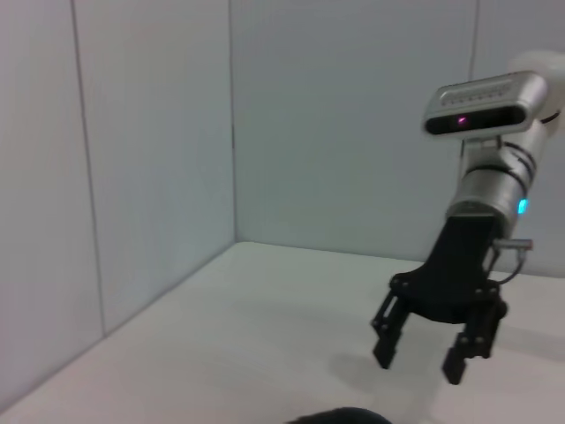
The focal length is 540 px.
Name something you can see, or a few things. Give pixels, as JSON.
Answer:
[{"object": "rag", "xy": [340, 415]}]

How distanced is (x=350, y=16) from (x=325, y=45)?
58 millimetres

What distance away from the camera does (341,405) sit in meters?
0.557

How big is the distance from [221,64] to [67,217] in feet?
1.342

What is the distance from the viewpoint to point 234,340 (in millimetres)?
680

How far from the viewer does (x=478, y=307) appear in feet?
1.431

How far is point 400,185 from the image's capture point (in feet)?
2.973

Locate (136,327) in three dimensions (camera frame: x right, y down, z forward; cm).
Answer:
(-18.5, 14.9, 71.1)

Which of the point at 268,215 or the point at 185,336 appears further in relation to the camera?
the point at 268,215

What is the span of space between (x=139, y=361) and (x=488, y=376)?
40.0 cm

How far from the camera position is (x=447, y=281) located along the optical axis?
454 mm

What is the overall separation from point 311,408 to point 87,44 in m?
0.452

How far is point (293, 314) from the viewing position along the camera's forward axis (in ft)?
2.453

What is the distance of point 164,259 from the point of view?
0.795 metres

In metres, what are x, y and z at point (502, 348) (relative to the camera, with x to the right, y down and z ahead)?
(0.279, 0.166, 0.671)

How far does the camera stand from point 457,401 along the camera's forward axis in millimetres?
567

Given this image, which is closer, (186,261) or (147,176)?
(147,176)

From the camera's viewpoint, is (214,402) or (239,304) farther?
(239,304)
